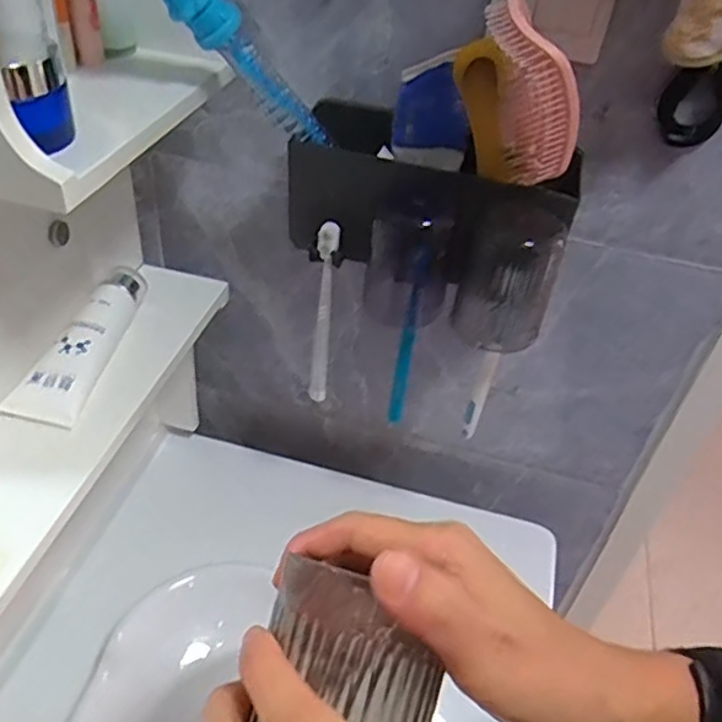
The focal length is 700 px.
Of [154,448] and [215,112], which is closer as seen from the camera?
[215,112]

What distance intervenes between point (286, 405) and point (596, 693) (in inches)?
23.85

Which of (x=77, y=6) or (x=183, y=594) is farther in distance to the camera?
(x=183, y=594)

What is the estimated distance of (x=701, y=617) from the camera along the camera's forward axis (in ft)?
6.957

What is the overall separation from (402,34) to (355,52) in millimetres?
42

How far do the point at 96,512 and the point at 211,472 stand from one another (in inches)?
5.52

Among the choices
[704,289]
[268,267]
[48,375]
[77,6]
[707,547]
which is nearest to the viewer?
[77,6]

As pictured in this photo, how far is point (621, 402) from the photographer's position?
70.9 cm

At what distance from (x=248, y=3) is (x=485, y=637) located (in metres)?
0.511

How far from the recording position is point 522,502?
0.834 m

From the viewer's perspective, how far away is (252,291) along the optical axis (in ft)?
2.430

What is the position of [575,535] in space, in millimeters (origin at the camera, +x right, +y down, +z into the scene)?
(258, 211, 844)

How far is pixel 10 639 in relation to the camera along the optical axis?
1.983ft

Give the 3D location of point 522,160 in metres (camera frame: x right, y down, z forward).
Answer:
(0.112, -0.139, 0.491)

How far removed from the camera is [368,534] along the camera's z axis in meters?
0.285

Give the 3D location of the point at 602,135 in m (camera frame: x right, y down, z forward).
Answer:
(0.186, -0.174, 0.548)

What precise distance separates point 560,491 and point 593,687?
567 millimetres

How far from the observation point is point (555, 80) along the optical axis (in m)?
0.420

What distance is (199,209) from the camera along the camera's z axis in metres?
0.694

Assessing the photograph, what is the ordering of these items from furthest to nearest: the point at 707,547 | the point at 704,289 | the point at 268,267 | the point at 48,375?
the point at 707,547, the point at 268,267, the point at 704,289, the point at 48,375

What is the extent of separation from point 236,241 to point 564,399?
1.225 ft

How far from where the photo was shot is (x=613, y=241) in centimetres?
60.9

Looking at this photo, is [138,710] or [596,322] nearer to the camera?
[138,710]
